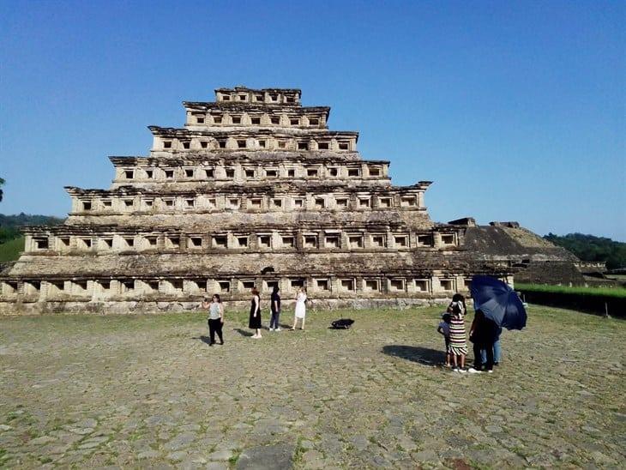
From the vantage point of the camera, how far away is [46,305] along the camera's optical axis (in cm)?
1895

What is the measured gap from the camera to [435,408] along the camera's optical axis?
6.66m

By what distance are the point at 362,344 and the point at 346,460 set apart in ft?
23.2

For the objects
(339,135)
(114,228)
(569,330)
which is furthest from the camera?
(339,135)

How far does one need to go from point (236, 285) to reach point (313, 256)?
4904mm

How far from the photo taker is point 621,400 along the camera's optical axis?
7.03 m

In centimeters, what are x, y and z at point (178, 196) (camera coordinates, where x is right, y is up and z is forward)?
(-897, 255, 2264)

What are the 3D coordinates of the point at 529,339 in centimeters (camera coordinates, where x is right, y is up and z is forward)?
(817, -393, 1279)

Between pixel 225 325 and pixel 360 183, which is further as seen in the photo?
pixel 360 183

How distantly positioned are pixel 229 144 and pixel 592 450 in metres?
25.5

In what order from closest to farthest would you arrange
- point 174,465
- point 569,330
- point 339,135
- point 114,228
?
point 174,465
point 569,330
point 114,228
point 339,135

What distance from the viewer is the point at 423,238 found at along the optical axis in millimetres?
21453

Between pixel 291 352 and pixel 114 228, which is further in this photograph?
pixel 114 228

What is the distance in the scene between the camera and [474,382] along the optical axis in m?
8.06

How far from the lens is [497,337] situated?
29.5 feet

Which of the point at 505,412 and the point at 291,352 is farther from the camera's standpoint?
the point at 291,352

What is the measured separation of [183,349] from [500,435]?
9.57 meters

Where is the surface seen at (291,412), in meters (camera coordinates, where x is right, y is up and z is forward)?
(-0.42, -3.43, 6.57)

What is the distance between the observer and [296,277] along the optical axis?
773 inches

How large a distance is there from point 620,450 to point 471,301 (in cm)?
1550

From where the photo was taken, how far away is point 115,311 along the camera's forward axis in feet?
62.3

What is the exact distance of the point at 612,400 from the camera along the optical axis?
6.97m

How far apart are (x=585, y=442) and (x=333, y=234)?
16.5m
